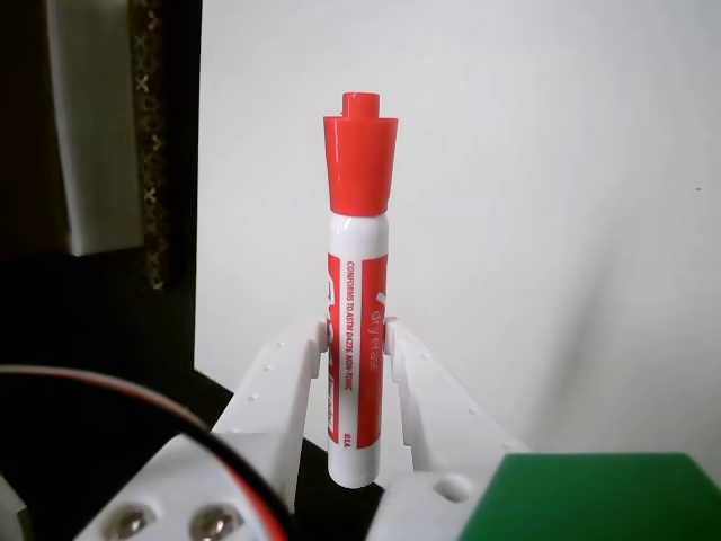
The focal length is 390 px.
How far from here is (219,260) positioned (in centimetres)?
43.0

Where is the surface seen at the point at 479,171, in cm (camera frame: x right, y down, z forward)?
(8.4, -7.2, 27.2)

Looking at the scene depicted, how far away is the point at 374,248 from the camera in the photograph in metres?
0.132

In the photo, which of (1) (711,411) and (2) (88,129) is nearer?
(1) (711,411)

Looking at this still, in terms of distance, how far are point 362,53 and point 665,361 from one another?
29.3 cm

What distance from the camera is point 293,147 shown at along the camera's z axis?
13.55 inches

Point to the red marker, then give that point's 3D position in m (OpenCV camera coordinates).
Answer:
(357, 282), at (0.000, 0.002, 0.134)

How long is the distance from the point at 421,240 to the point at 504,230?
0.200 feet

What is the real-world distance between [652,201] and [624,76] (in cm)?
7.3

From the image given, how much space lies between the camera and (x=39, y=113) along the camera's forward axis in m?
0.653

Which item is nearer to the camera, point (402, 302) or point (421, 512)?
point (421, 512)

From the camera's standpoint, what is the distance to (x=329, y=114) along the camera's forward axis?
319 millimetres

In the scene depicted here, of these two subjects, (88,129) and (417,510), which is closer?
(417,510)

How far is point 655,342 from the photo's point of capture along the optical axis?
24.3cm

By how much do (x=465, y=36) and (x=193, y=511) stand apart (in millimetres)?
290

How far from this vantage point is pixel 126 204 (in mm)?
787

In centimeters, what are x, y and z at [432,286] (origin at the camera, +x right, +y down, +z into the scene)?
(5.8, 0.9, 31.0)

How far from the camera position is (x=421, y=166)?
0.291m
